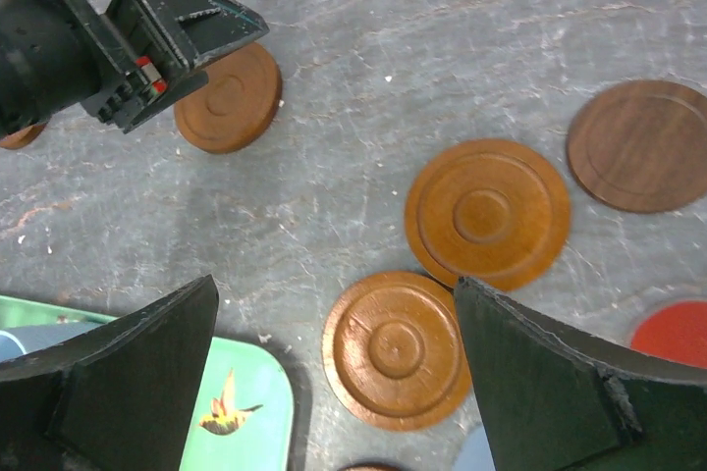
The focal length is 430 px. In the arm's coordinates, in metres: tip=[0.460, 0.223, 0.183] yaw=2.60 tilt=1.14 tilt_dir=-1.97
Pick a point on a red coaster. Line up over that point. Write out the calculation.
Red coaster: pixel (697, 333)
Spot straight below the gripper: (407, 309)
Gap right in the picture ~ 0.170 m
Gap up in the picture ~ -0.018 m
Picture right, in the arm's axes = (cos(yaw), sin(yaw)) = (cos(2.60), sin(2.60)) = (-0.857, 0.516)
Picture up, in the arm's axes = (-sin(yaw), cos(yaw)) = (-0.516, -0.857)
Move = gap right * picture right + gap up * picture up = 0.170 * (-0.857, 0.516) + (-0.018) * (-0.516, -0.857) = (-0.136, 0.103) m
Target = tip + move = (0.460, 0.223) + (-0.136, 0.103) = (0.324, 0.326) m
Length of the move = sqrt((-0.136)**2 + 0.103**2) = 0.171 m
Lined up before moving (within 0.02 m)? 0.171 >= 0.02, so no
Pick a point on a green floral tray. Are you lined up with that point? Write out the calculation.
Green floral tray: pixel (244, 409)
Spot straight below the gripper: (407, 309)
Gap right in the picture ~ -0.134 m
Gap up in the picture ~ -0.075 m
Picture right, in the arm's axes = (cos(yaw), sin(yaw)) = (cos(2.60), sin(2.60)) = (-0.857, 0.516)
Picture up, in the arm's axes = (-sin(yaw), cos(yaw)) = (-0.516, -0.857)
Move = gap right * picture right + gap up * picture up = -0.134 * (-0.857, 0.516) + (-0.075) * (-0.516, -0.857) = (0.154, -0.005) m
Target = tip + move = (0.460, 0.223) + (0.154, -0.005) = (0.614, 0.218) m
Length of the move = sqrt(0.154**2 + (-0.005)**2) = 0.154 m
Lined up (within 0.02 m)? 0.154 >= 0.02, so no
